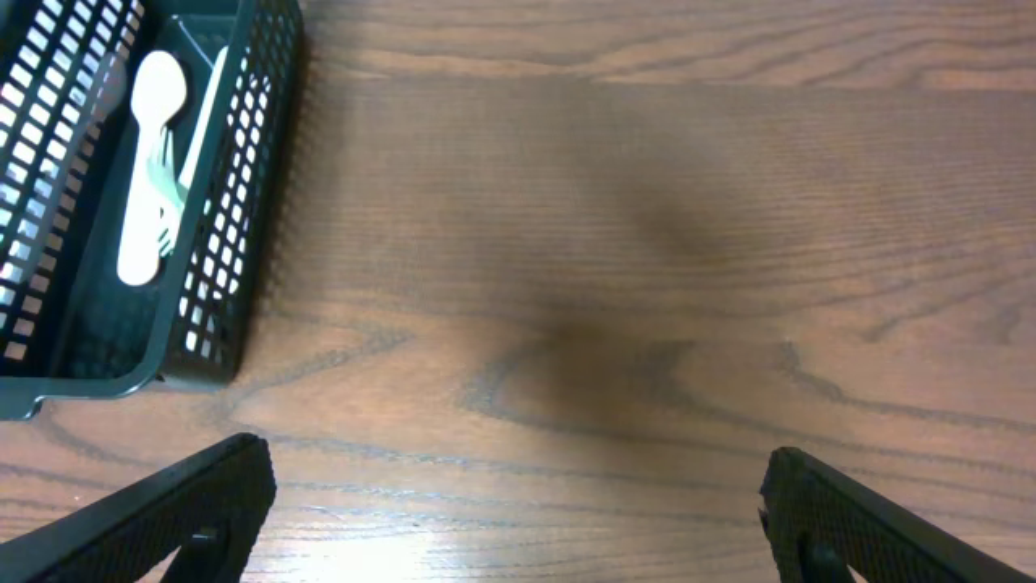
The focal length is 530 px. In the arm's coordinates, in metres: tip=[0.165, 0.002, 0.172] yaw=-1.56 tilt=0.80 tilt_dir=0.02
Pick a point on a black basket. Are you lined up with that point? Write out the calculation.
Black basket: at (99, 337)
Spot straight below the gripper: (517, 491)
Offset right in the picture ≈ -0.232 m
Offset up in the picture ≈ 0.077 m
Picture right, in the arm's axes = (cos(yaw), sin(yaw)) = (cos(-1.56), sin(-1.56)) = (0.011, -1.000)
Picture up, in the arm's axes = (-sin(yaw), cos(yaw)) = (1.000, 0.011)
Move = offset right × picture right + offset up × picture up = -0.232 × (0.011, -1.000) + 0.077 × (1.000, 0.011) = (0.074, 0.233) m
Goal = tip + move = (0.165, 0.002) + (0.074, 0.233) = (0.239, 0.235) m
Length of the move = √(0.074² + 0.233²) = 0.244 m
Lined up (within 0.02 m)? 0.244 ≥ 0.02, so no
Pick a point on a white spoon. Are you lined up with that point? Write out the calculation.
White spoon: at (159, 86)
Spot straight below the gripper: (517, 491)
Offset right in the picture ≈ -0.232 m
Offset up in the picture ≈ 0.240 m
Picture right, in the arm's axes = (cos(yaw), sin(yaw)) = (cos(-1.56), sin(-1.56)) = (0.011, -1.000)
Picture up, in the arm's axes = (-sin(yaw), cos(yaw)) = (1.000, 0.011)
Move = offset right × picture right + offset up × picture up = -0.232 × (0.011, -1.000) + 0.240 × (1.000, 0.011) = (0.237, 0.235) m
Goal = tip + move = (0.165, 0.002) + (0.237, 0.235) = (0.402, 0.237) m
Length of the move = √(0.237² + 0.235²) = 0.334 m
Lined up (within 0.02 m)? 0.334 ≥ 0.02, so no
